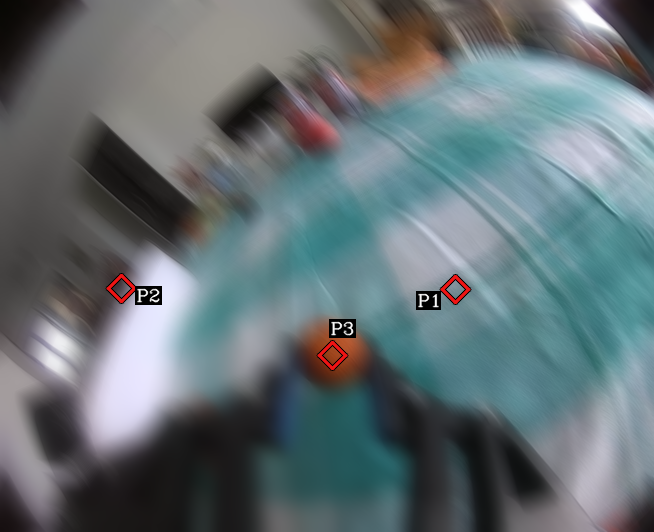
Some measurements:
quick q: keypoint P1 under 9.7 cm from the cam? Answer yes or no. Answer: No.
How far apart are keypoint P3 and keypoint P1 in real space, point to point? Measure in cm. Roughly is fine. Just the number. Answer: 8
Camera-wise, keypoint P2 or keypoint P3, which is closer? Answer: keypoint P3
